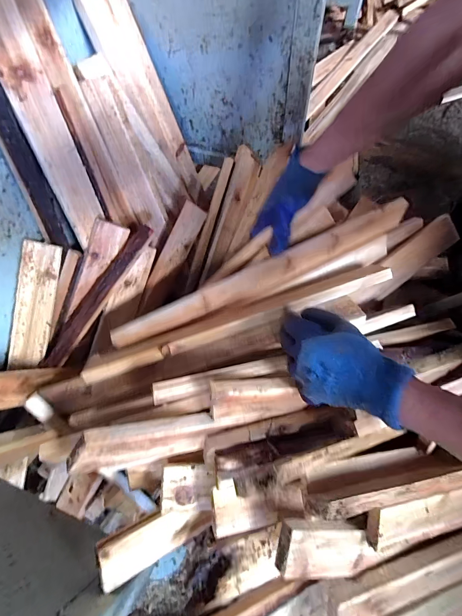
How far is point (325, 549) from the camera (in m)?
0.325
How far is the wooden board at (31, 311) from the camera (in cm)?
49.6
